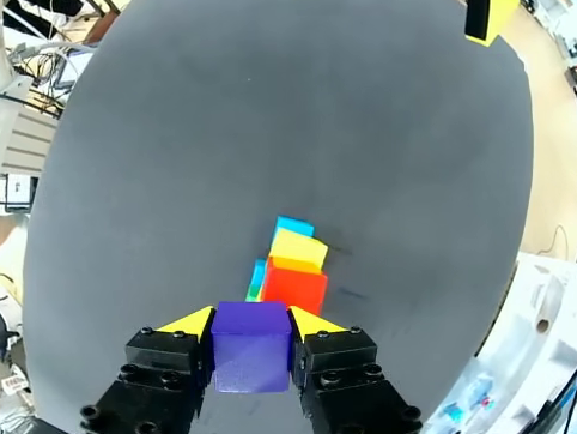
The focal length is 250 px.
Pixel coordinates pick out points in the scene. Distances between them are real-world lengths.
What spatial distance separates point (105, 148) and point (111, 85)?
81 millimetres

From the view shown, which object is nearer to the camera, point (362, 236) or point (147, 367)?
point (147, 367)

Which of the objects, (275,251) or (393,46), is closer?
(275,251)

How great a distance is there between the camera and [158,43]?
22.0cm

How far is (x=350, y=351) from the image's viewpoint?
2.61 inches

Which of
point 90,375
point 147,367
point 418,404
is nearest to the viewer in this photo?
point 147,367

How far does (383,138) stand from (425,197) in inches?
3.05

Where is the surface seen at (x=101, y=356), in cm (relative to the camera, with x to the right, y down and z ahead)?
(-23.9, 18.6, 22.6)

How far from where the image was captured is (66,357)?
8.68 inches

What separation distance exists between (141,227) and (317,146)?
194 mm

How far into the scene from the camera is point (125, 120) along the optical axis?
0.726 feet

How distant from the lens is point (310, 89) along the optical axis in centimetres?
23.5

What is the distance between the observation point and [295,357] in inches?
3.20

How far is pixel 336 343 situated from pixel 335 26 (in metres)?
0.312

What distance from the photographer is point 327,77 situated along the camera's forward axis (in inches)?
9.30

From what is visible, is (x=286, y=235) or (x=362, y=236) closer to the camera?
(x=286, y=235)

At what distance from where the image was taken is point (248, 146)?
9.16 inches

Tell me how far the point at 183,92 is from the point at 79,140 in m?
0.145

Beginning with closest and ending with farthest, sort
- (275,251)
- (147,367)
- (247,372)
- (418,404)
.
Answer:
(147,367), (247,372), (275,251), (418,404)

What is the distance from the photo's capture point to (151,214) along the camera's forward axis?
22.7 cm

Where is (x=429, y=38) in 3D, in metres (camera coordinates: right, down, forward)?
(0.201, -0.240, 0.242)

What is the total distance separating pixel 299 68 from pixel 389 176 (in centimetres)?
14.5

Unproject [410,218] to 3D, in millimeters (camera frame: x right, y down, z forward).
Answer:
(129, 2, 246)
